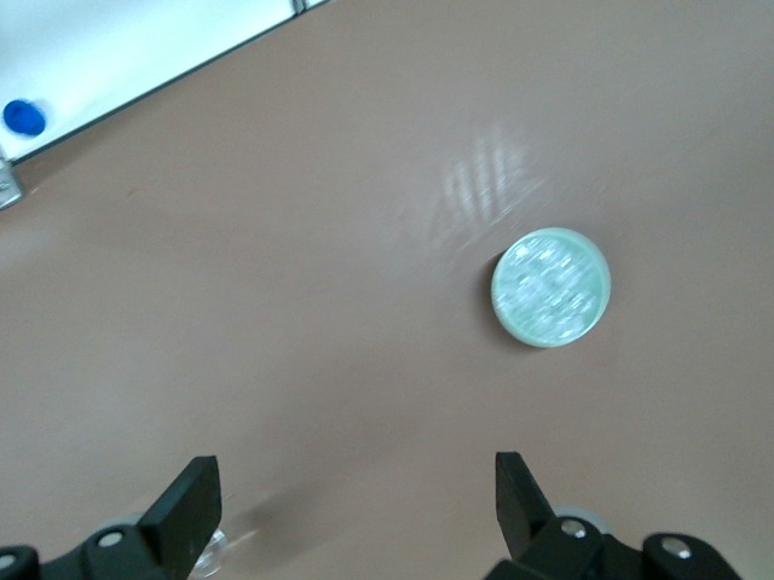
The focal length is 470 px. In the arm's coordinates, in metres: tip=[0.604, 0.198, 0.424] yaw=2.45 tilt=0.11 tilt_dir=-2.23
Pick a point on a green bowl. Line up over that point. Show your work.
Green bowl: pixel (552, 277)
Where the gripper would land: (379, 336)
Offset right in the picture ≈ 0.207 m
Offset up in the picture ≈ 0.071 m
Picture right, in the arm's axes = (cos(yaw), sin(yaw)) = (cos(2.45), sin(2.45)) = (-0.770, 0.638)
Picture up, in the arm's axes = (-sin(yaw), cos(yaw)) = (-0.638, -0.770)
Move = offset right · picture right + offset up · picture up = 0.207 · (-0.770, 0.638) + 0.071 · (-0.638, -0.770) = (-0.205, 0.077) m
New position = tip + move = (0.604, 0.198) + (-0.205, 0.077) = (0.399, 0.275) m
Length of the move = √((-0.205)² + 0.077²) = 0.219 m
Lined up before moving (within 0.02 m)? 0.219 ≥ 0.02, so no
